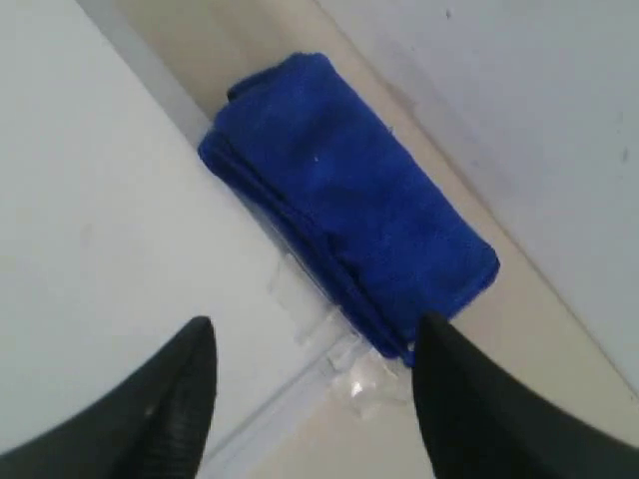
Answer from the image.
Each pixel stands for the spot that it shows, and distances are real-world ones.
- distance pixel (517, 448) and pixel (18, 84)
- Approximately 24.3 centimetres
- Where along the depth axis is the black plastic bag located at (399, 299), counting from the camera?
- Not in the image
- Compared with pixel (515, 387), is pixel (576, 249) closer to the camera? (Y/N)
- N
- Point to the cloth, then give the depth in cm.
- (344, 205), 21.5 centimetres
